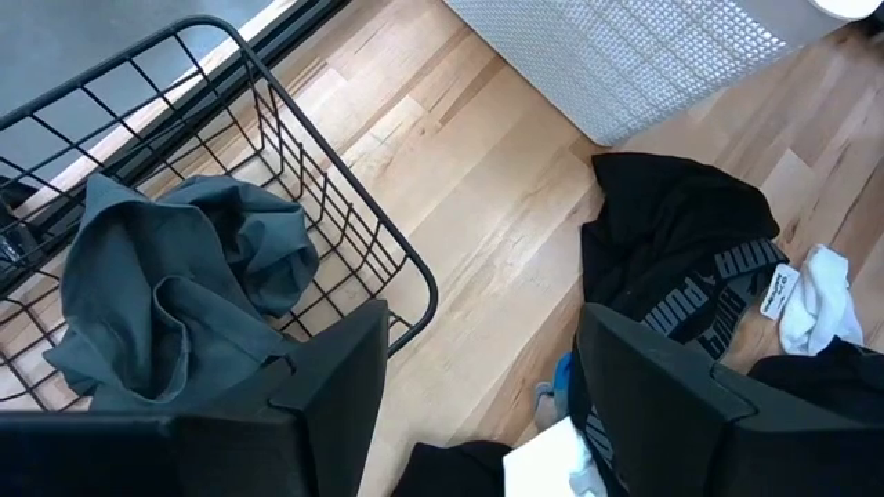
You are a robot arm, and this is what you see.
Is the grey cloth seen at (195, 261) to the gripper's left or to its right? left
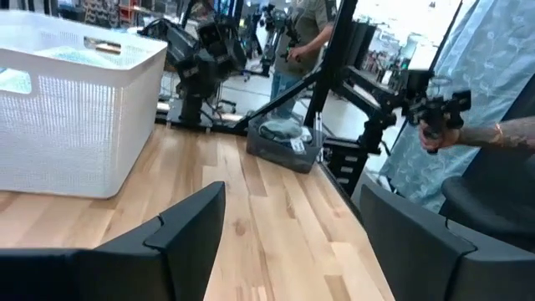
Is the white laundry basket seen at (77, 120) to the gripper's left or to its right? left
